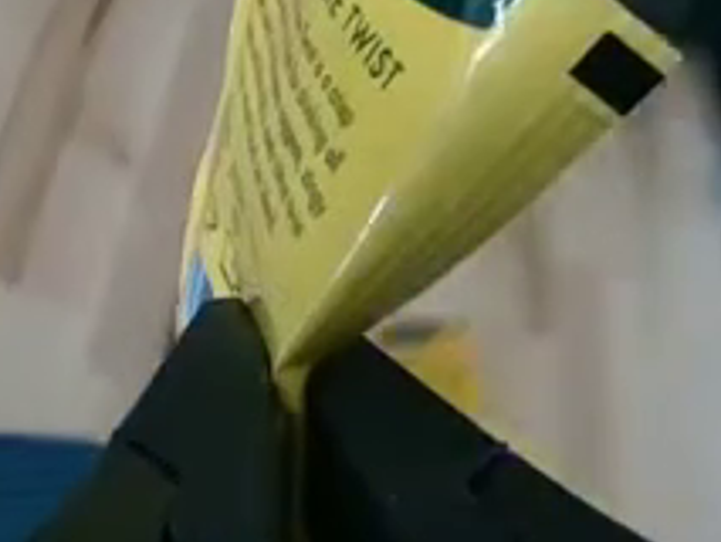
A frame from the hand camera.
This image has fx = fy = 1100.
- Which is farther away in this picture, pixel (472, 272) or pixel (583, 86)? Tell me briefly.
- Pixel (472, 272), it's more distant.
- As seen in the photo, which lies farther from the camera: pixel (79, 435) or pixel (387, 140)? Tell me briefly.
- Looks like pixel (79, 435).
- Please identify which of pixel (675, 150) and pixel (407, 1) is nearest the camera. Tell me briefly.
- Pixel (407, 1).
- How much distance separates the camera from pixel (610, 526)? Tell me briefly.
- Close to 7.0 cm.
